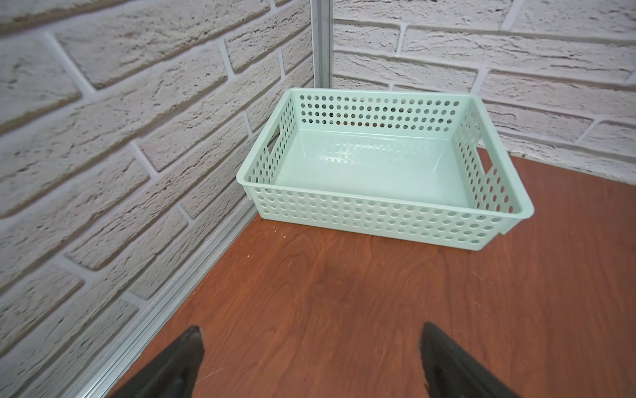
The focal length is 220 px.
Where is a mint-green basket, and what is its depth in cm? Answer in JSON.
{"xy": [367, 162], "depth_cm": 41.0}
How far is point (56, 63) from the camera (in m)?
0.167
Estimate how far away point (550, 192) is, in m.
0.344
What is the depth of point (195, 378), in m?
0.087
